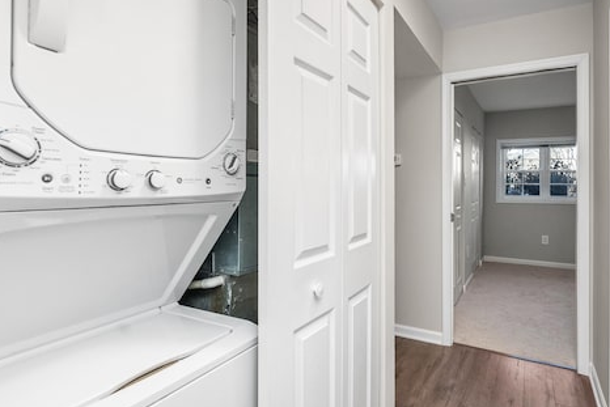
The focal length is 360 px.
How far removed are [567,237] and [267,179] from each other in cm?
564

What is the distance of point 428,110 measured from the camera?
271 cm

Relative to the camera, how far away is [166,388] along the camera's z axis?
0.80 m

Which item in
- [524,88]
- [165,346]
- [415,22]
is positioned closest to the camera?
[165,346]

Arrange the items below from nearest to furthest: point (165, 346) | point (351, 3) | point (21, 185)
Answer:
point (21, 185)
point (165, 346)
point (351, 3)

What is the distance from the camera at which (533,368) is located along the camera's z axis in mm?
2303

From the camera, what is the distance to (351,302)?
139 centimetres

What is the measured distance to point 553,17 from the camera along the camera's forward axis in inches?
87.1

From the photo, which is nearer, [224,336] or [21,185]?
[21,185]

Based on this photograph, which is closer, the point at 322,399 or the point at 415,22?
the point at 322,399

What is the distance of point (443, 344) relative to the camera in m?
2.70

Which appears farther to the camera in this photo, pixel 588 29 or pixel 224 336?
pixel 588 29

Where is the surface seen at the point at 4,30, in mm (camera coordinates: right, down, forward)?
(-479, -282, 632)

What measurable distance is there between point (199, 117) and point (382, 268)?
41.8 inches

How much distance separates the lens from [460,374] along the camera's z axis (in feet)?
7.54

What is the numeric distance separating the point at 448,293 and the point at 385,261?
4.48 feet

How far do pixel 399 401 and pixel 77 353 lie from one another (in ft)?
5.89

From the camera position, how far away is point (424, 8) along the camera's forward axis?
2.19 metres

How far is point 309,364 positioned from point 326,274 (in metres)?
0.28

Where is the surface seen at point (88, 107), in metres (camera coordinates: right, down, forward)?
(-0.42, -0.19, 0.75)

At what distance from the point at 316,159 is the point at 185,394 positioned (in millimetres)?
700

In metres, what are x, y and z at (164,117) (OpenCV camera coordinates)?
(-0.33, -0.21, 0.89)

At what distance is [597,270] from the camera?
197cm
